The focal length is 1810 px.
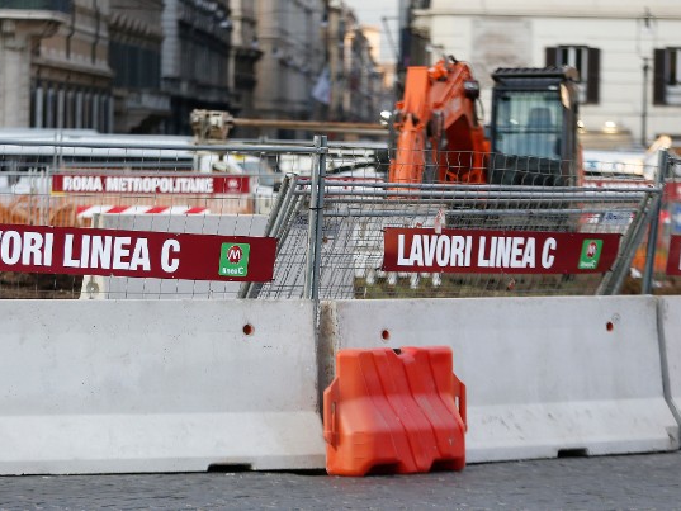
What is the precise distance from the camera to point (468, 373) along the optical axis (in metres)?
10.3

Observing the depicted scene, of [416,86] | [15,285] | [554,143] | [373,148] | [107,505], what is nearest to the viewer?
[107,505]

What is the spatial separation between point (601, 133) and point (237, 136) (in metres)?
27.4

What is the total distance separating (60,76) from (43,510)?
48496 mm

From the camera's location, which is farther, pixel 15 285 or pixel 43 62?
pixel 43 62

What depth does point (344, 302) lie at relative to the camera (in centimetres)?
1001

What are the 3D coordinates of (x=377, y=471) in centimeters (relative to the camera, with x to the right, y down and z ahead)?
(20, 114, 961)

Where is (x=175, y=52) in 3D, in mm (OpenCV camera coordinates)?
(-7122, -8769, 78000)

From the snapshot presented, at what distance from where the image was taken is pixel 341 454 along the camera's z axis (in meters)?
9.51

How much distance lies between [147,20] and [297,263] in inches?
2419

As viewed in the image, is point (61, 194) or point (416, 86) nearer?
point (61, 194)

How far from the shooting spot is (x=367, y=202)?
10893 mm

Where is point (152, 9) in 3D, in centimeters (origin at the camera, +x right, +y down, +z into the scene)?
(-753, -988, 7242)

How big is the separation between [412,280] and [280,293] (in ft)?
3.47

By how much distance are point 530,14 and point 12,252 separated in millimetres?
44672

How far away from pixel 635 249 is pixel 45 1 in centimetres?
3944

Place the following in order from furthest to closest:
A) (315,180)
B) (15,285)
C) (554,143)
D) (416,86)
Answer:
(554,143) > (416,86) > (15,285) > (315,180)

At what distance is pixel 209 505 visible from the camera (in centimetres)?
856

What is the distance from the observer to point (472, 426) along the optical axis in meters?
10.2

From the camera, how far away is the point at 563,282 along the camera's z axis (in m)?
14.8

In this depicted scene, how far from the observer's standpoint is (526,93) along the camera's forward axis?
31.9m

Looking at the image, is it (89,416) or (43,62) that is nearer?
(89,416)

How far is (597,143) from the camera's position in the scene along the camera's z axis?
5355cm
